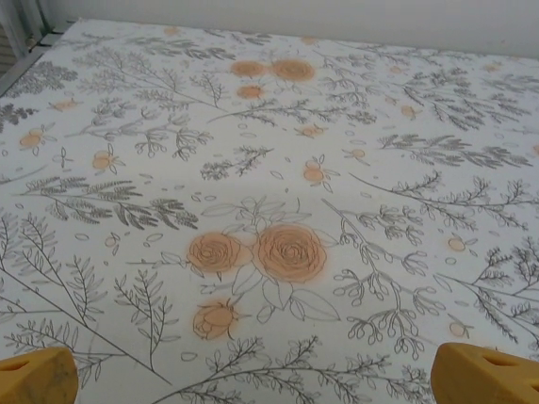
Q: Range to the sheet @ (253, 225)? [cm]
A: 21.6 centimeters.
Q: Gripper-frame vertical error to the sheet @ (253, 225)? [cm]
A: 2.0 centimeters down.
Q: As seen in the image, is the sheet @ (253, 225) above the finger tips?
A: Yes.
